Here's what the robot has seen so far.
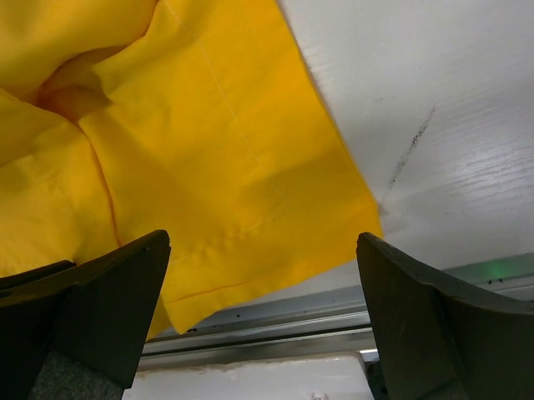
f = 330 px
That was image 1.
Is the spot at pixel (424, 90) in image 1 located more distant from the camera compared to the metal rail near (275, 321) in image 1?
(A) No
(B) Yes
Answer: (A) No
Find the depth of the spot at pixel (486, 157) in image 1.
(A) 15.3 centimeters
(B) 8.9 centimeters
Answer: (A) 15.3 centimeters
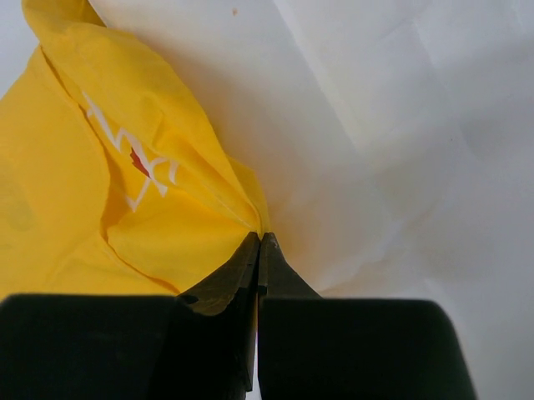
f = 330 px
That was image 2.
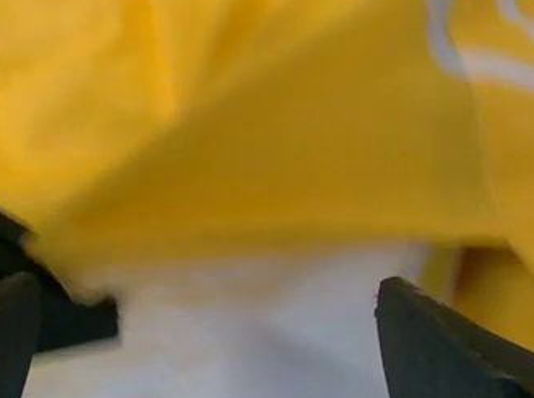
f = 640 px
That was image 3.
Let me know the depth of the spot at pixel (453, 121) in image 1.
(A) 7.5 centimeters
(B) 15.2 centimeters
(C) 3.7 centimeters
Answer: (B) 15.2 centimeters
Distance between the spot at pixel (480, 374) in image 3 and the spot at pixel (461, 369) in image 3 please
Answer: 0.7 centimeters
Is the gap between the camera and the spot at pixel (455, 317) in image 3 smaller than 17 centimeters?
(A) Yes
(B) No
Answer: (A) Yes
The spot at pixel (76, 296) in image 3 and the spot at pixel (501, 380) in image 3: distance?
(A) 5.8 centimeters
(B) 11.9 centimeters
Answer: (B) 11.9 centimeters
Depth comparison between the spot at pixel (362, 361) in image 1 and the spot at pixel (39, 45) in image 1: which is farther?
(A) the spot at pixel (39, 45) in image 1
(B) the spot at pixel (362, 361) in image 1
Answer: (B) the spot at pixel (362, 361) in image 1
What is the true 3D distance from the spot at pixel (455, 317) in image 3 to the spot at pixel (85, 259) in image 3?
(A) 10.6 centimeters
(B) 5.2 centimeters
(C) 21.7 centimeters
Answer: (A) 10.6 centimeters
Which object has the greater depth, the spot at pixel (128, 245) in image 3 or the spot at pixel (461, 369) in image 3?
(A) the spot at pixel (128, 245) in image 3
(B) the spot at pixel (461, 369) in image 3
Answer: (A) the spot at pixel (128, 245) in image 3
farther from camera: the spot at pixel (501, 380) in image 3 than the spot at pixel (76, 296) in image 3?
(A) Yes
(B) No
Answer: (B) No
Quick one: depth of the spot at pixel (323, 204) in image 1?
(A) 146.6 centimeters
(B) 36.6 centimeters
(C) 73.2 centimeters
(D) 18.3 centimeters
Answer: (D) 18.3 centimeters
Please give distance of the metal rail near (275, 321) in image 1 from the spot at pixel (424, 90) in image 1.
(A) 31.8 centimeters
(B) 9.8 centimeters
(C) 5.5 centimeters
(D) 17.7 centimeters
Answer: (D) 17.7 centimeters
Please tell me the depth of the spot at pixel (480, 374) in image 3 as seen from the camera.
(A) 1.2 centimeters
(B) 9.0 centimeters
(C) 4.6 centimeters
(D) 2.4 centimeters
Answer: (B) 9.0 centimeters
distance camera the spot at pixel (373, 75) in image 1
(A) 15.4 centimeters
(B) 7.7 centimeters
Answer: (A) 15.4 centimeters
